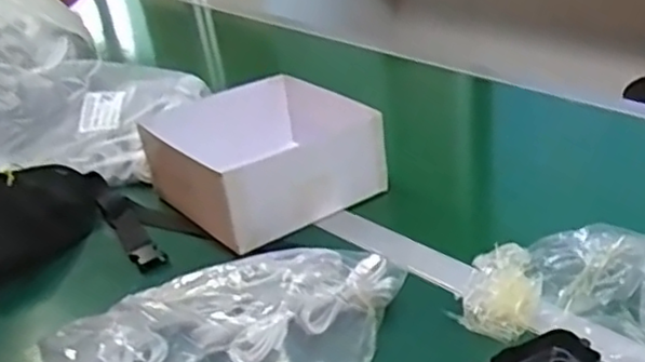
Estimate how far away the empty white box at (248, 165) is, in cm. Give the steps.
Edge pixels: (157, 191), (383, 118)
Real span ≈ 27.0 cm
Apparent span = √((383 − 157)² + (191 − 118)²) = 237 px
Focal length ≈ 730 px
Distance = focal length × real span / apparent span = 730 × 27.0 / 237 = 83.2 cm
